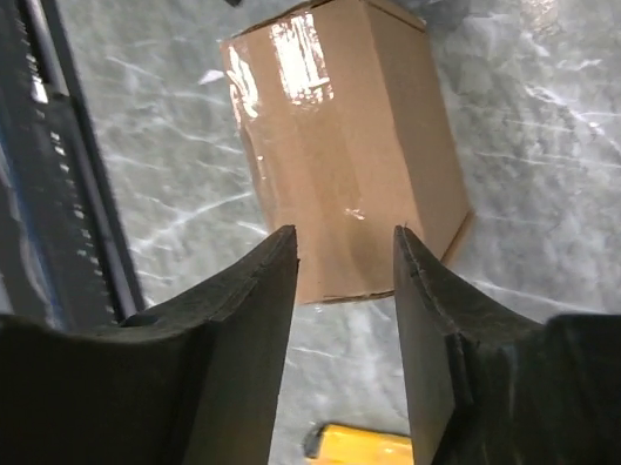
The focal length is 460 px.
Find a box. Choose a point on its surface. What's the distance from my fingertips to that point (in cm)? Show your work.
Where the fingertips would meet: at (343, 237), depth ~ 14.9 cm
Box: at (339, 107), depth ~ 16.6 cm
Ahead = object depth - fingertip depth = 16.6 - 14.9 = 1.7 cm
Right of the fingertips ~ -0.2 cm
Down from the fingertips ~ -4.5 cm
Total distance = sqrt(ahead**2 + right**2 + down**2) = sqrt(1.7**2 + (-0.2)**2 + (-4.5)**2) = 4.8 cm
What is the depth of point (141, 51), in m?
0.318
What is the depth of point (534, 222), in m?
0.251
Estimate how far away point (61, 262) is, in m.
0.376
